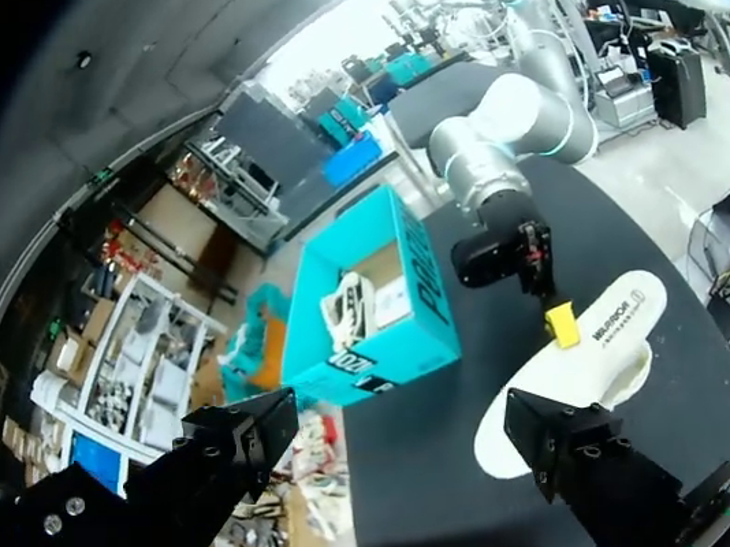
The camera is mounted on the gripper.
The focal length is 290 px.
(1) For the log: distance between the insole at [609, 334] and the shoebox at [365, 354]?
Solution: 13.0 inches
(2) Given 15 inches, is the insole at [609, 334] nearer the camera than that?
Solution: Yes
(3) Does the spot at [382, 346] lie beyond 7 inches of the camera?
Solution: Yes
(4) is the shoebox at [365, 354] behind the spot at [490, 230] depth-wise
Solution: Yes
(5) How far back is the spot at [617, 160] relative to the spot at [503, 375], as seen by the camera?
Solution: 29.7 inches
